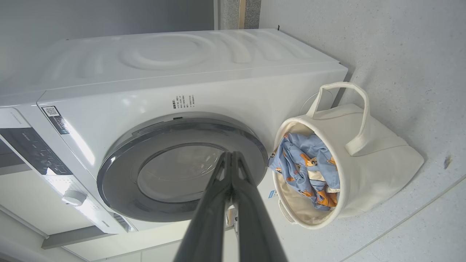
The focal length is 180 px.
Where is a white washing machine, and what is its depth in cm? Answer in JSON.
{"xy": [126, 107], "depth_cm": 38.5}
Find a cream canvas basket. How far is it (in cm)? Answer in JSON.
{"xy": [379, 163], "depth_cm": 33.2}
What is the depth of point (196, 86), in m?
0.391
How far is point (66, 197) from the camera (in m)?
0.526
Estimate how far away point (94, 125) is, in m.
0.393
